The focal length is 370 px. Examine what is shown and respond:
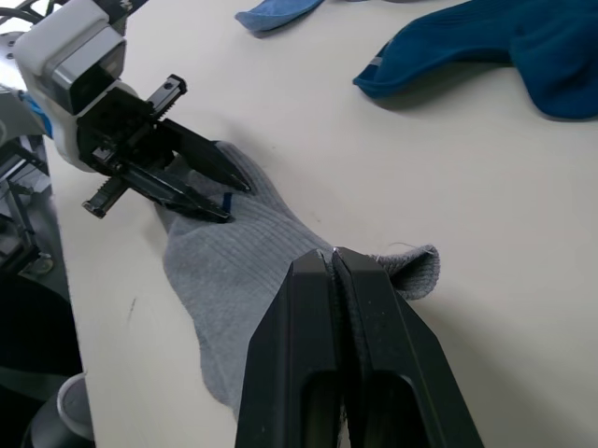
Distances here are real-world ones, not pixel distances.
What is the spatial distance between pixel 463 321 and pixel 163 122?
0.212m

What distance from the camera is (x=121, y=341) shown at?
22.1 centimetres

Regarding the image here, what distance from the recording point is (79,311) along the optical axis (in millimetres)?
252

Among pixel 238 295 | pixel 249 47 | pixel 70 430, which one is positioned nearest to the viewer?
pixel 238 295

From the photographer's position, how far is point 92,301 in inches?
9.94

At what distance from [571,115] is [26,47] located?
0.849ft

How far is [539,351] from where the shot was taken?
0.441 feet

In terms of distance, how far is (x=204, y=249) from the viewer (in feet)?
0.701

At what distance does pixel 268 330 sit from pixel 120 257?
234mm

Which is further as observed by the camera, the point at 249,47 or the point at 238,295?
the point at 249,47

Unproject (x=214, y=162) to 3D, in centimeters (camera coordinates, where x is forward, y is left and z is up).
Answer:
(23.4, 5.4, 3.8)

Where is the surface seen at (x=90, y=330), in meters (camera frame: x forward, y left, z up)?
(0.238, 0.137, -0.072)

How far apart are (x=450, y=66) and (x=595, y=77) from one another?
80 millimetres

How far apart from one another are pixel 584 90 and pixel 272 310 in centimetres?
19.6

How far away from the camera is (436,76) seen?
232 mm

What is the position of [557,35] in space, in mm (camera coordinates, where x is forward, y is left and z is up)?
(190, -137, 99)

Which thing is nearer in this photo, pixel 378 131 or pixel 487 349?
pixel 487 349

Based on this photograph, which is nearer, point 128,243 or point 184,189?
point 184,189

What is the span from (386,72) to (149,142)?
15.8 cm

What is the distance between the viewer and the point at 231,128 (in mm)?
291

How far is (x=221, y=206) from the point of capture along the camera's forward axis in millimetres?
232

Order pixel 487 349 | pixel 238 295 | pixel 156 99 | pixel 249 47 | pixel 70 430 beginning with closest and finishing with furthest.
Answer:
pixel 487 349
pixel 238 295
pixel 156 99
pixel 70 430
pixel 249 47

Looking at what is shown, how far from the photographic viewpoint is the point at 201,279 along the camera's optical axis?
210 millimetres
